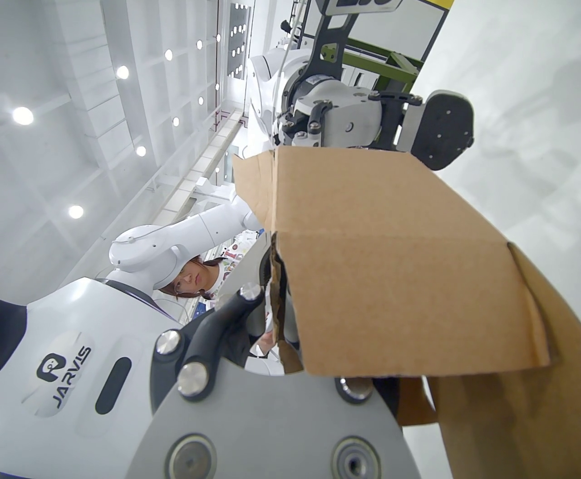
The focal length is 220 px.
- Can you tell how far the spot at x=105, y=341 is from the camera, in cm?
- The spot at x=105, y=341 has a depth from the camera of 27.9 centimeters.
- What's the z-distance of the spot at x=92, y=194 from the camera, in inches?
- The estimated depth of the spot at x=92, y=194 from the camera is 148.5 inches.
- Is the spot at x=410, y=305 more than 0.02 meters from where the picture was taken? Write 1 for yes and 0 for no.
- 1
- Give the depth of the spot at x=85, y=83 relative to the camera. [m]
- The spot at x=85, y=83 lies at roughly 3.170 meters from the camera.
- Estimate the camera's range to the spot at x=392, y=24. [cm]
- Looking through the camera, the spot at x=392, y=24 is about 102.1 centimeters away.
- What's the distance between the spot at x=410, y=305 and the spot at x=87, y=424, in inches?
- The direct distance between the spot at x=410, y=305 and the spot at x=87, y=424 works out to 15.6 inches.
